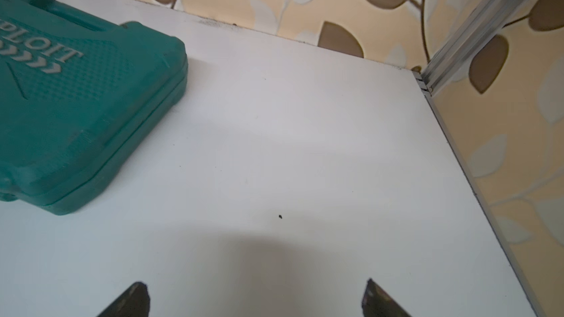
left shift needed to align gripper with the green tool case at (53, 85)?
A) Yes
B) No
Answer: A)
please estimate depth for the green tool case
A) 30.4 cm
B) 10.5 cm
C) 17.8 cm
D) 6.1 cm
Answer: C)
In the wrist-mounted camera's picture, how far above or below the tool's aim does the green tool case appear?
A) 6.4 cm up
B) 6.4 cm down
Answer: A)
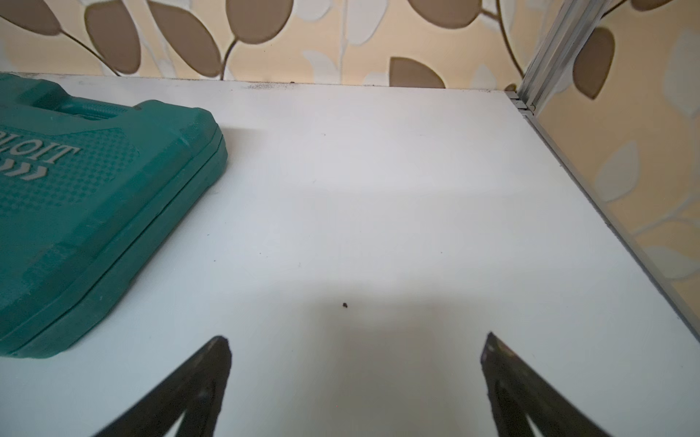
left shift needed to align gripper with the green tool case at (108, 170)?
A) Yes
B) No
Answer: A)
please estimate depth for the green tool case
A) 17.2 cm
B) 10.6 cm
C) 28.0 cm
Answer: A)
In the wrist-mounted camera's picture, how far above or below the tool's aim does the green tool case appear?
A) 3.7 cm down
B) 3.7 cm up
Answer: B)
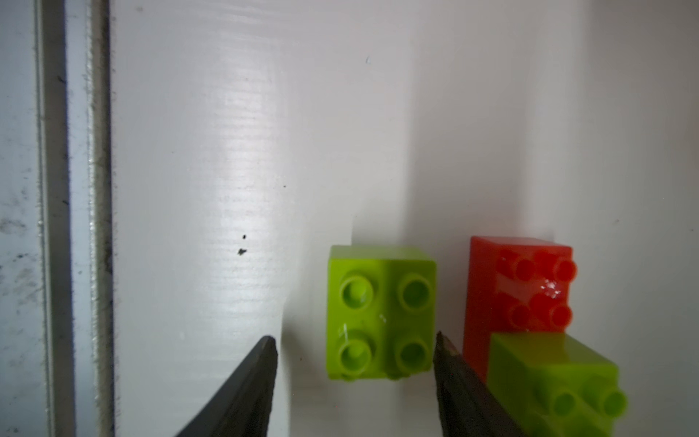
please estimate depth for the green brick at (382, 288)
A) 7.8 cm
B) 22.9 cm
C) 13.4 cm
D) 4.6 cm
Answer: A)
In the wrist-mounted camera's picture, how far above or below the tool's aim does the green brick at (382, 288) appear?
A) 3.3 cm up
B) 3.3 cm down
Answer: A)
